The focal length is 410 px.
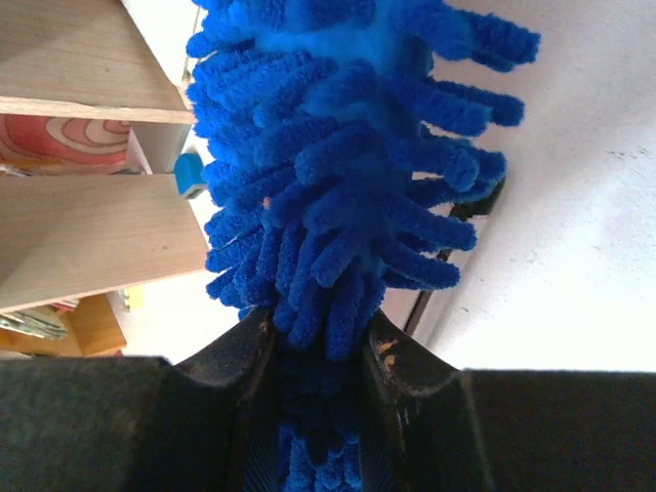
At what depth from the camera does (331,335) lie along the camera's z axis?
10.3 cm

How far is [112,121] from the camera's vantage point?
2.191 ft

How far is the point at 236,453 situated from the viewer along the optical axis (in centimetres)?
6.1

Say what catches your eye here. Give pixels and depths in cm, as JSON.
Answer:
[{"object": "duster", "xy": [338, 154], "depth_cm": 9.2}, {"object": "bookshelf", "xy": [93, 236], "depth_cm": 44.3}]

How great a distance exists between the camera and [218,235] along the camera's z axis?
0.412ft

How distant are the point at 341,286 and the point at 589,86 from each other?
191mm

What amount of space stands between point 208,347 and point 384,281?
4.9cm

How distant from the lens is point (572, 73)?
211mm

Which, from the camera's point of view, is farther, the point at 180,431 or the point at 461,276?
the point at 461,276

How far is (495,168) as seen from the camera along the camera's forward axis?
0.09 metres

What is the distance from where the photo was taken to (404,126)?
0.09m

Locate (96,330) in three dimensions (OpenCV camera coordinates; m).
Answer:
(-0.467, 0.163, 0.818)

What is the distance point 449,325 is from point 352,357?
200mm

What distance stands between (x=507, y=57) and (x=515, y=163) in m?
0.18

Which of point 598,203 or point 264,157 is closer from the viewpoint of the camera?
point 264,157

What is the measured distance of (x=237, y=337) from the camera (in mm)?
96

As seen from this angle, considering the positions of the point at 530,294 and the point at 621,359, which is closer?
the point at 621,359

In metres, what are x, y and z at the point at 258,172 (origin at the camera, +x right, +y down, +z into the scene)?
(-0.019, -0.021, 0.112)
